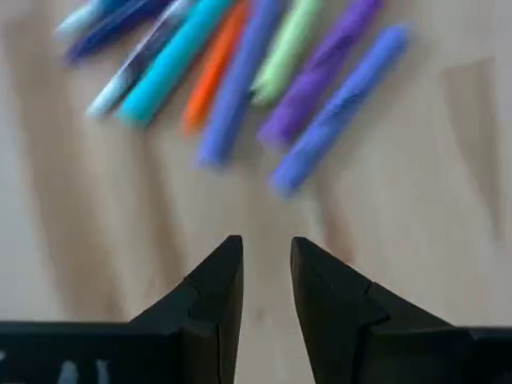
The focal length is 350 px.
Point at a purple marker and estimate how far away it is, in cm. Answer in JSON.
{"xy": [287, 118], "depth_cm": 20.0}
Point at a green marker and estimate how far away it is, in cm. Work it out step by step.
Location: (289, 43)
Edge pixels: (271, 44), (300, 58)
Apparent size = √((300 - 271)² + (58 - 44)²) = 32 px
Physical size ≈ 1.9 cm
Distance = focal length × physical size / apparent size = 350 × 1.9 / 32 = 20.8 cm
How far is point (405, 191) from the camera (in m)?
0.213
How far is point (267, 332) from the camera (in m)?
0.215
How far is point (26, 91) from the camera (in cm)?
21.8
